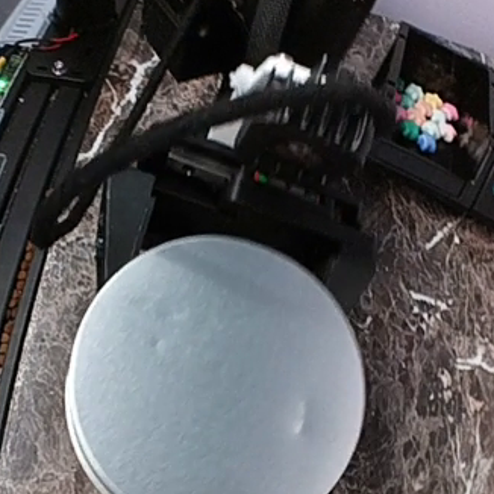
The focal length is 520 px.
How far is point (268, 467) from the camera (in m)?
0.134
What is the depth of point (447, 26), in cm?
67.2
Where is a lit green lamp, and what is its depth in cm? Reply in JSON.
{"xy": [2, 84], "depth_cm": 43.7}
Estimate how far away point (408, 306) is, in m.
0.424
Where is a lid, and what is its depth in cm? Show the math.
Pixel: (212, 390)
Edges: (73, 348), (359, 436)
Size in the image = √((359 - 73)² + (436 - 348)²) = 299 px
Actual size ≈ 8.5 cm
Distance = focal length × actual size / size in the image = 520 × 8.5 / 299 = 14.8 cm
